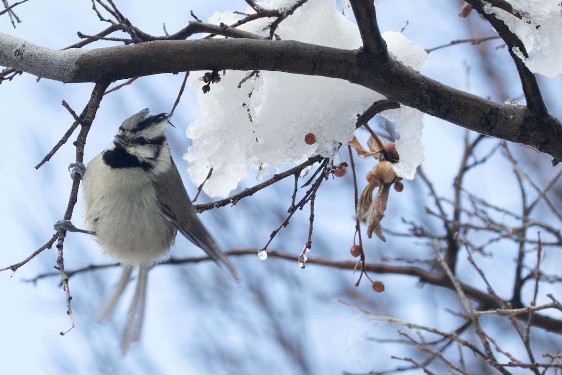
To grasp the bird, the gripper must open about 5.4 cm.
Along the camera's viewing axis, the dried leaf at <377, 212> is 33.2 cm out.
The distance from the camera to the bird is 38.4 cm.
